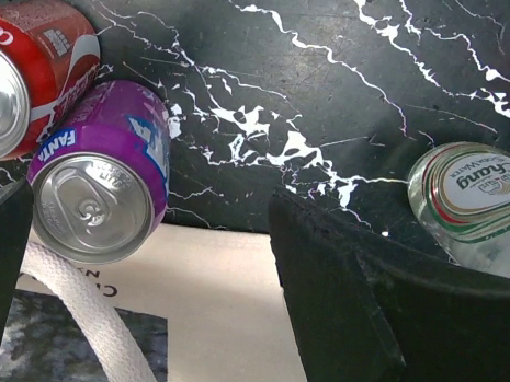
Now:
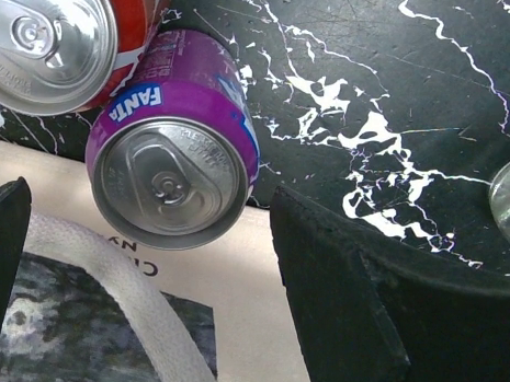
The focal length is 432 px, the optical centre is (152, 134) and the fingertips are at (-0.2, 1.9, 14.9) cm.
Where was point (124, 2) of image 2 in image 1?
[33, 69]
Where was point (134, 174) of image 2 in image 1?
[61, 203]
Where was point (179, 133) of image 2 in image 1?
[91, 165]
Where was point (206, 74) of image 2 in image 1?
[119, 116]
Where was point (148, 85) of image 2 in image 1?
[66, 130]
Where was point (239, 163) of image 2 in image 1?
[142, 184]
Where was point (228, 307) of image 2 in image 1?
[180, 316]
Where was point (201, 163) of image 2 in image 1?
[112, 188]
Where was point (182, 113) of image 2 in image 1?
[91, 148]
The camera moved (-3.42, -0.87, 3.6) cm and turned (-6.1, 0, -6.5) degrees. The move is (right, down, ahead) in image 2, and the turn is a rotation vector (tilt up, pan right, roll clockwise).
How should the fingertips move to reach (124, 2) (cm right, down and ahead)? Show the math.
Same point in image 1: (33, 69)
Lens distortion: small
Corrected for the turn = (33, 69) rotated by (6.1, 0, 6.5) degrees = (41, 8)
Parallax in x = 41 - 124 = -83 px
Pixels from centre = 41 - 152 = -111 px
Depth = (focal length * move right - pixels from centre * move ahead) / parallax = (432 * (-3.42) - (-111) * 3.6) / (-83) = (-1477.44 - (-399.6)) / (-83) = -1077.84 / (-83) = 13.0 cm
Right of the camera = (x - centre x) * depth / focal length = (124 - 152) * 13.0 / 432 = -0.8 cm
Down from the camera = (y - centre y) * depth / focal length = (2 - 134) * 13.0 / 432 = -4.0 cm
From the fingertips = (right, down, depth) - fingertips = (-0.8, -4.0, 13.0) - (-0.2, 1.9, 14.9) = (-0.6, -5.9, -1.9) cm
Would the fingertips close on that exact spot? no
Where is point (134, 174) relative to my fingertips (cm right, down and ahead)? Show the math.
Same point in image 1: (61, 203)
Lens distortion: small
Corrected for the turn = (61, 203) rotated by (6.1, 0, 6.5) degrees = (57, 146)
Parallax in x = 57 - 134 = -77 px
Pixels from centre = 57 - 152 = -95 px
Depth = (focal length * move right - pixels from centre * move ahead) / parallax = (432 * (-3.42) - (-95) * 3.6) / (-77) = (-1477.44 - (-342)) / (-77) = -1135.44 / (-77) = 14.7 cm
Right of the camera = (x - centre x) * depth / focal length = (134 - 152) * 14.7 / 432 = -0.6 cm
Down from the camera = (y - centre y) * depth / focal length = (174 - 134) * 14.7 / 432 = 1.4 cm
From the fingertips = (right, down, depth) - fingertips = (-0.6, 1.4, 14.7) - (-0.2, 1.9, 14.9) = (-0.4, -0.5, -0.2) cm
Would the fingertips close on that exact spot? yes
